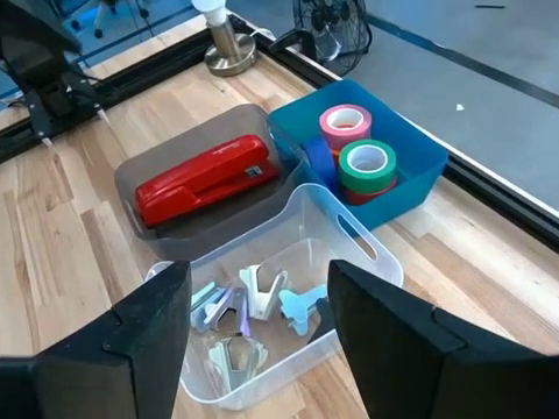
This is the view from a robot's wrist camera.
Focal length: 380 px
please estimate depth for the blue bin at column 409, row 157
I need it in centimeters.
42.1 cm
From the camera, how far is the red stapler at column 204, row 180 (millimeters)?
446 mm
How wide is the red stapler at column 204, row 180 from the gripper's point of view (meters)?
0.059 m
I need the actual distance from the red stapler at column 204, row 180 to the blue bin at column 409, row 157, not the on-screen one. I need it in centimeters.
23.4 cm
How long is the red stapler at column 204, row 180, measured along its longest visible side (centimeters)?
17.0 cm
